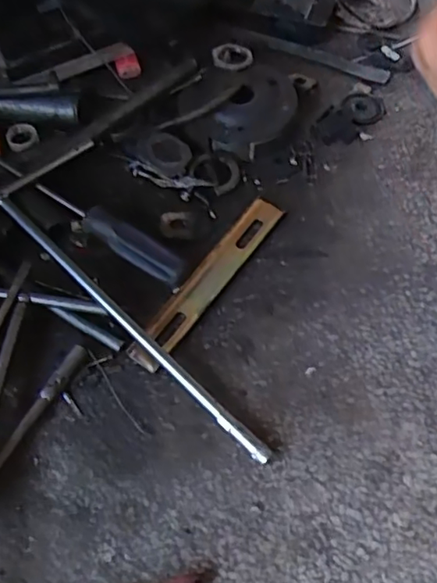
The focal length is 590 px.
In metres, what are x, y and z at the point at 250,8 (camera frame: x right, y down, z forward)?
(0.033, -0.286, 0.618)

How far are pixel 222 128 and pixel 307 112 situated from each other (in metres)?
0.086

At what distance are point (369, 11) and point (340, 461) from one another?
486mm

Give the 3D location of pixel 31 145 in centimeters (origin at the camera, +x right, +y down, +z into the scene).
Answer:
(-16.3, -12.7, 52.0)

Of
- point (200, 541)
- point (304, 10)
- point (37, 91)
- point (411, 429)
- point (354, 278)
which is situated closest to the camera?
point (200, 541)

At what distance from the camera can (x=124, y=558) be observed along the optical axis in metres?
0.356

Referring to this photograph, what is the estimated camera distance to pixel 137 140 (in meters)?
0.516

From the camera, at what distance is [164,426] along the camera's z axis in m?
0.400

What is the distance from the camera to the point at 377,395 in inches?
16.41

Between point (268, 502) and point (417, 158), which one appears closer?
point (268, 502)

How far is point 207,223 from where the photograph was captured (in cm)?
49.2

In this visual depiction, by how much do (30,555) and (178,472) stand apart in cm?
10.4

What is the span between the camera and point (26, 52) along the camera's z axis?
0.527 metres

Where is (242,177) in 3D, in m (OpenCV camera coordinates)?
(0.021, -0.100, 0.525)

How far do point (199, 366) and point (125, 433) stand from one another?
7.1 cm

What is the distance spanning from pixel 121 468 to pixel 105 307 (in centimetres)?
11.6

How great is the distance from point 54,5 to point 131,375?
341 millimetres

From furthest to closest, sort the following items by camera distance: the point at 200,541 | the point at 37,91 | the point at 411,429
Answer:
the point at 37,91
the point at 411,429
the point at 200,541

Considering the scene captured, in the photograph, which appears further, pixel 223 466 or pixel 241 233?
pixel 241 233

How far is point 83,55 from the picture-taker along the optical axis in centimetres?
55.2

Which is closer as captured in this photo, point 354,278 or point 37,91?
point 354,278

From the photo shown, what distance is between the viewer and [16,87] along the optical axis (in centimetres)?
51.9

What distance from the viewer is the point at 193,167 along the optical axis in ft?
1.678
